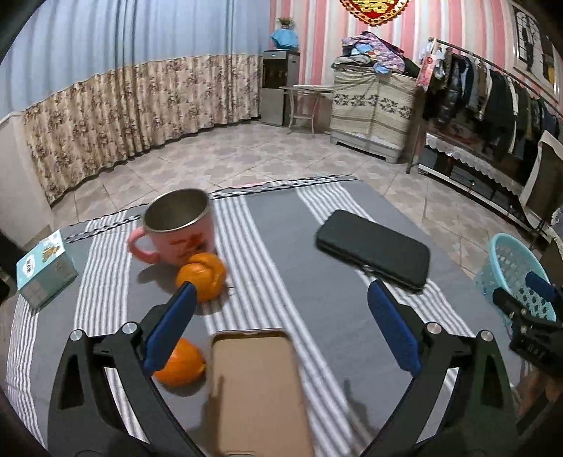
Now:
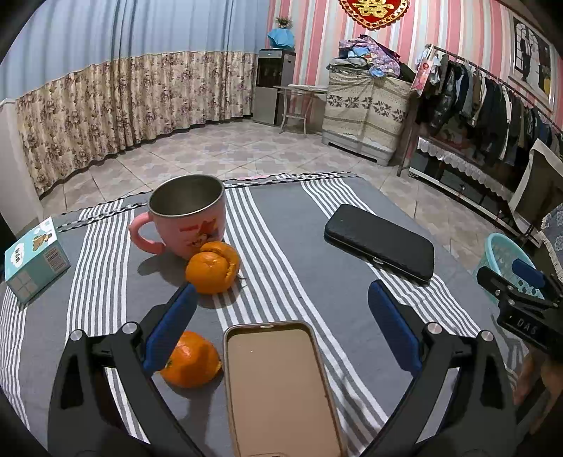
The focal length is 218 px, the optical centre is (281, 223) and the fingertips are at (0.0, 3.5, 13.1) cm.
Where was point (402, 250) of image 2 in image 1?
[394, 256]
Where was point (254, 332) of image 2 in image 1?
[238, 338]
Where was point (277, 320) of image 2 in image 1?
[261, 327]
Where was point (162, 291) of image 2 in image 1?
[159, 298]
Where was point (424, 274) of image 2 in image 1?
[417, 281]
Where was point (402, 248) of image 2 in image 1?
[394, 254]
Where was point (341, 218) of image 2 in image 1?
[332, 225]
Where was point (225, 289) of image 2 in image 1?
[213, 297]
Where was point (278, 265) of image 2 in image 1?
[267, 274]
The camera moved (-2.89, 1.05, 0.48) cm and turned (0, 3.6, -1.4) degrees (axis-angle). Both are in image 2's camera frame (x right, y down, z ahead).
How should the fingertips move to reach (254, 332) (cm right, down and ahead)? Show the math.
In image 1: (238, 338)
Lens distortion: too large to triangulate
Depth ≈ 16.7 cm
Right of the camera ≈ -2.2 cm
Down from the camera ≈ 9.2 cm
From the fingertips = (right, down, depth) - fingertips = (-2.2, 9.2, 16.7) - (0.0, 3.5, 13.1) = (-2.2, 5.7, 3.6) cm
Between the fingers? no
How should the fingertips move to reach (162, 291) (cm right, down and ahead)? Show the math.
In image 1: (159, 298)
Lens distortion: too large to triangulate
Depth ≈ 18.4 cm
Right of the camera ≈ -11.7 cm
Down from the camera ≈ 6.7 cm
From the fingertips = (right, down, depth) - fingertips = (-11.7, 6.7, 18.4) - (0.0, 3.5, 13.1) = (-11.7, 3.2, 5.3) cm
Between the fingers? no
